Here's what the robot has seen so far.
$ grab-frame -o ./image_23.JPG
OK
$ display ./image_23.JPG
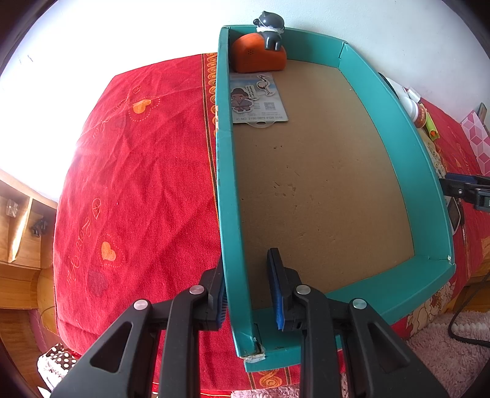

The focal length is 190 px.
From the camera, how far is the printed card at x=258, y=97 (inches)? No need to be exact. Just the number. 7
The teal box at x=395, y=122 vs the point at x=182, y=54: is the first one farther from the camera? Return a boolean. false
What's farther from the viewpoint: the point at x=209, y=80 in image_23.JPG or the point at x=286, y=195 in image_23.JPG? point at x=209, y=80 in image_23.JPG
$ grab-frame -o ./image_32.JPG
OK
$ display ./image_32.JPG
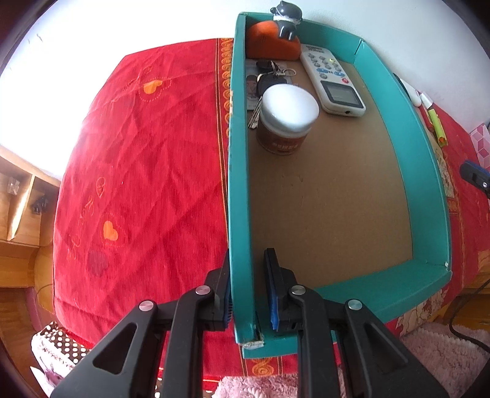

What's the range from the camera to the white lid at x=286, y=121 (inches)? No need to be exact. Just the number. 4
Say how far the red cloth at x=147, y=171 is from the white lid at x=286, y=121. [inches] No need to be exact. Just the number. 5
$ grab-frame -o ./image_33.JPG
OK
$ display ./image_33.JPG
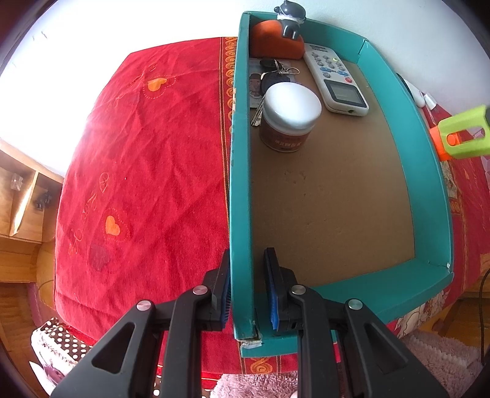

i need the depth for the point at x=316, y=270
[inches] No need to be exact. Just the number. 5
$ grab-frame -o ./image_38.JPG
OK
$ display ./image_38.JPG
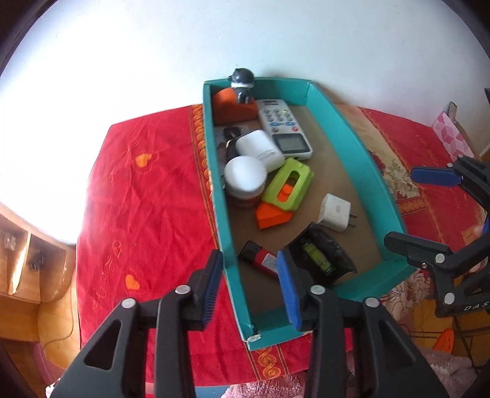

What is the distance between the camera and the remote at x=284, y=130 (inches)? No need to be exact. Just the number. 10
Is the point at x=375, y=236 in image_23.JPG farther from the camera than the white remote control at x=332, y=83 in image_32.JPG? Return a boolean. false
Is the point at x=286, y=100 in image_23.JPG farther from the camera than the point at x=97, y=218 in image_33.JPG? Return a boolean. true
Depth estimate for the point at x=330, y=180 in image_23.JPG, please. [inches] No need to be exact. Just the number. 6
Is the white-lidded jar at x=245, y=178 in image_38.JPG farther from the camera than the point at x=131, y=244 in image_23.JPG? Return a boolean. true
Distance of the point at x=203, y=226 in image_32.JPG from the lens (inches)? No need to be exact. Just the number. 5
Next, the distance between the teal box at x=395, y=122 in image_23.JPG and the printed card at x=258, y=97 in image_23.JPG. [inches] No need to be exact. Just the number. 6
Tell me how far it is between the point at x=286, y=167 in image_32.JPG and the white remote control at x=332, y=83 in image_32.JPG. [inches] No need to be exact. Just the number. 5
